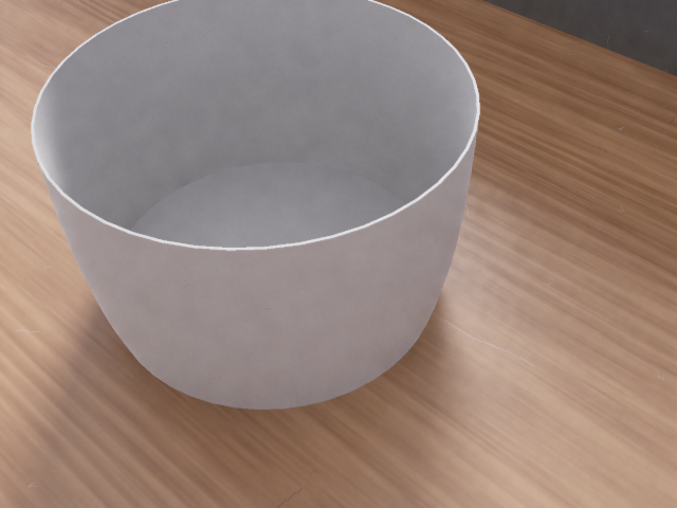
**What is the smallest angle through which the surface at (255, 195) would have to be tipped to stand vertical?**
About 90°

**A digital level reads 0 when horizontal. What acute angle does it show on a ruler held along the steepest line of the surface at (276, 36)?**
About 89°

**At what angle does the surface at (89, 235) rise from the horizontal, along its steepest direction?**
About 90°

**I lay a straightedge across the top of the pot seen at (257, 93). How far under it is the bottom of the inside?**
About 4.0in

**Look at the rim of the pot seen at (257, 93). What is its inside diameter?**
About 7.0in

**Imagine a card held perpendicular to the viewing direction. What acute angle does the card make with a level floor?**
About 44°

